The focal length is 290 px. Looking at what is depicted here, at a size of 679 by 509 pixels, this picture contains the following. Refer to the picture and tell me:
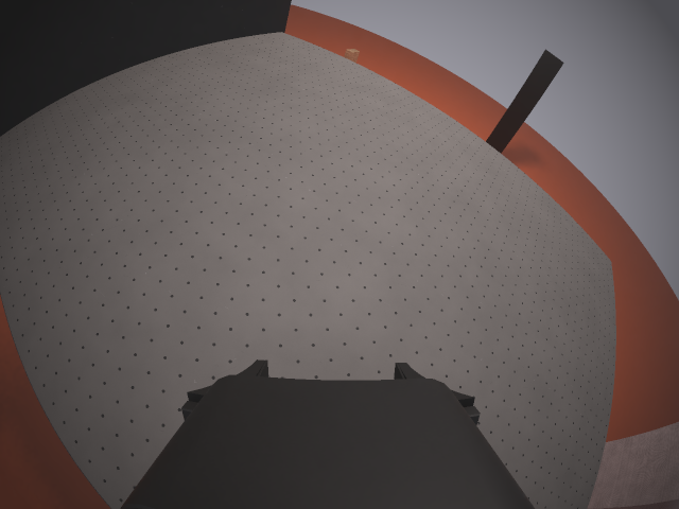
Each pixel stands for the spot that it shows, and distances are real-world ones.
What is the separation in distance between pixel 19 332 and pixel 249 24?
26.83 inches

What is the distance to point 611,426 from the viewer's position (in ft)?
3.306

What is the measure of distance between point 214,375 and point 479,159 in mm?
461

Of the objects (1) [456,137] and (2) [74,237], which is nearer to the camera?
(2) [74,237]

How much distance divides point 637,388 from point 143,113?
2970mm

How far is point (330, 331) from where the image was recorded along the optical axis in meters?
0.206

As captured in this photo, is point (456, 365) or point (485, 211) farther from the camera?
point (485, 211)

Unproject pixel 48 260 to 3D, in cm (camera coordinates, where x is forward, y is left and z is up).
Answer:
(16.2, 25.1, -0.5)

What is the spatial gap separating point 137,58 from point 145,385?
1.761 ft

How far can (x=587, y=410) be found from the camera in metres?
0.214

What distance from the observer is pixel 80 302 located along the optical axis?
158mm

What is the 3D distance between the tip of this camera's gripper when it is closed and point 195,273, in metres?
0.133

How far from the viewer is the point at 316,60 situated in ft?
1.592

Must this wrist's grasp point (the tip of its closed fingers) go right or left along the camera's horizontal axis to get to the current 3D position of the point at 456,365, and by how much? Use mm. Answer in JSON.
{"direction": "right", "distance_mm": 100}

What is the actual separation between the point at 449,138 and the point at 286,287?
0.374 metres

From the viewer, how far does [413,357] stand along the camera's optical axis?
0.210 meters

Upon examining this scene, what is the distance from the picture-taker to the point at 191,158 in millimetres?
263

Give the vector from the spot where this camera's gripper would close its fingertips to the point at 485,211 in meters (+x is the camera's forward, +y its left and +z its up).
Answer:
(0.210, -0.192, 0.111)

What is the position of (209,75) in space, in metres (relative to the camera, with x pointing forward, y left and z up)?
(0.369, 0.205, 0.282)

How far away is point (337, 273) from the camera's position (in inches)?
9.24

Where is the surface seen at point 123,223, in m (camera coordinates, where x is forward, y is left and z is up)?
(0.204, 0.187, 0.027)

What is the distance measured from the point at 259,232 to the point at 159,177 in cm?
12.2

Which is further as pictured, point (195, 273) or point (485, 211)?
point (485, 211)

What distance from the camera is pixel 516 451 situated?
0.179 meters
